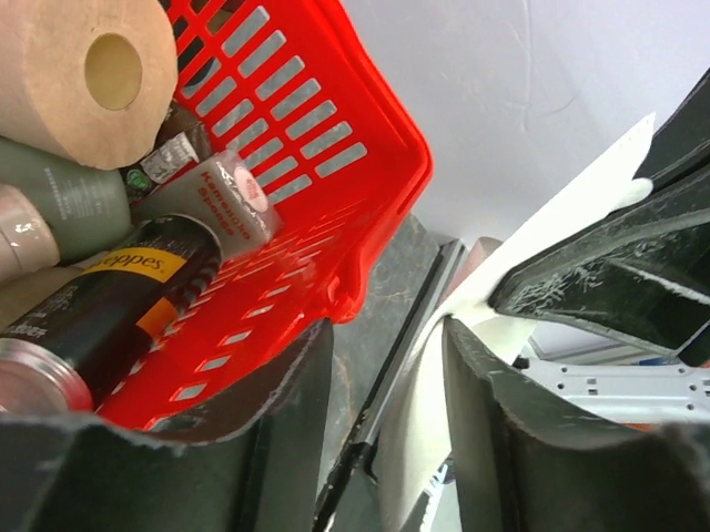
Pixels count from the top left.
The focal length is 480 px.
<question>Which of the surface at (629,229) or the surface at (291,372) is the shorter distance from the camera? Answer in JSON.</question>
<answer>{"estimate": "surface at (291,372)"}</answer>
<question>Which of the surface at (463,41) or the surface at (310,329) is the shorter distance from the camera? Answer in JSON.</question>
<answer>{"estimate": "surface at (310,329)"}</answer>
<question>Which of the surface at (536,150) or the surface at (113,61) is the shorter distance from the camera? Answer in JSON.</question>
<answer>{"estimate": "surface at (113,61)"}</answer>
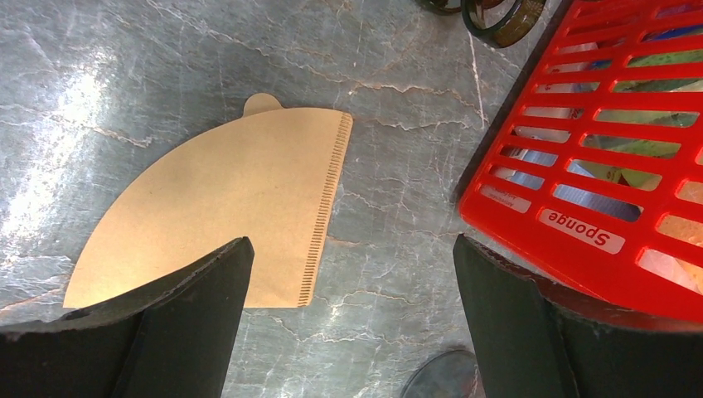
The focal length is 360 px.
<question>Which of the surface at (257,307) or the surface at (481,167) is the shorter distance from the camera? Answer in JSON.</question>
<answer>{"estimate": "surface at (257,307)"}</answer>
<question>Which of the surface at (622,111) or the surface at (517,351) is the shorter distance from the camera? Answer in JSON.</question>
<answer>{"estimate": "surface at (517,351)"}</answer>
